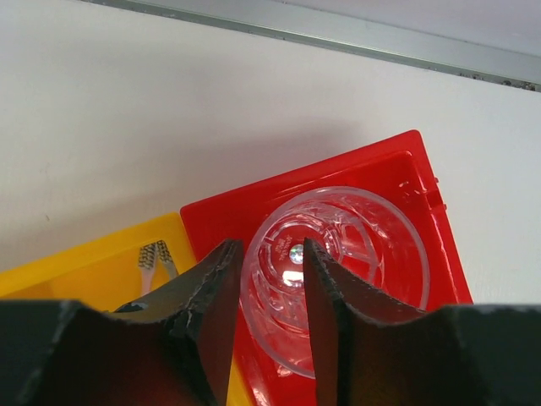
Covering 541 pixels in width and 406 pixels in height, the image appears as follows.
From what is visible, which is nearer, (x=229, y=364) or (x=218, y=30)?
(x=229, y=364)

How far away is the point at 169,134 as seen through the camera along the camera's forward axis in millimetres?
222

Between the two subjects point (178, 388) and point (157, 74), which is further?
point (157, 74)

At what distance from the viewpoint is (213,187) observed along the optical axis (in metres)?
0.226

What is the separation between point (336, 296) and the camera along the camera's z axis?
82 millimetres

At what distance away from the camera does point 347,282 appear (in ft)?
0.305

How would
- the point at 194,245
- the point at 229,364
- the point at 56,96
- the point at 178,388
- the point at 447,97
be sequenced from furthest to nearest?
the point at 447,97
the point at 56,96
the point at 194,245
the point at 229,364
the point at 178,388

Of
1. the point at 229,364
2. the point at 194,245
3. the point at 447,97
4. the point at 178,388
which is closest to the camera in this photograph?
the point at 178,388

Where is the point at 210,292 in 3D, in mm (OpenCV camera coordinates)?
(-16, 22, 86)

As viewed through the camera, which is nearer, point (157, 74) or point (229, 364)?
point (229, 364)

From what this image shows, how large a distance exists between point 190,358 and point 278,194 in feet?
0.310

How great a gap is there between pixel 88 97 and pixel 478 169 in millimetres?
281

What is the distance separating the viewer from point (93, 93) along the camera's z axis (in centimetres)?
21.6

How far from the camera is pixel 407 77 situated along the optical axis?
9.37 inches

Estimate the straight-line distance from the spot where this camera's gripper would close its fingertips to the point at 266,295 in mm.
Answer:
26

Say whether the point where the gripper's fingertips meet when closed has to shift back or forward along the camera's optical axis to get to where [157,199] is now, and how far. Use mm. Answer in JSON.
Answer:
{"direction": "forward", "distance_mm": 72}

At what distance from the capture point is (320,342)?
8.2 cm

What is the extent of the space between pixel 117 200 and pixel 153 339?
194 mm

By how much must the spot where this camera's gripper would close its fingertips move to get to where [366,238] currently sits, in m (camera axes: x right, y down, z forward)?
(0.047, -0.002, 0.015)

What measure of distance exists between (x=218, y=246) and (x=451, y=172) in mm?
197

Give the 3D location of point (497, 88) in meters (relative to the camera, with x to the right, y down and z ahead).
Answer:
(0.170, -0.088, 0.246)

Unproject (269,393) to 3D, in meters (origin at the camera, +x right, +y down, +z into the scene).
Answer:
(-0.001, 0.088, 0.154)

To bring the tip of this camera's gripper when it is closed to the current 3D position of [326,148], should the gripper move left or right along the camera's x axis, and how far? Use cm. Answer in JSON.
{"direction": "right", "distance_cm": 3.9}

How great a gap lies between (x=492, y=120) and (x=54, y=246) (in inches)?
12.74

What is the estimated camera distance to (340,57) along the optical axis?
23.3 centimetres

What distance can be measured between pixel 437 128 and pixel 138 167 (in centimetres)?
21.5

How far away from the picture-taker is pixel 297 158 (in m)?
0.232
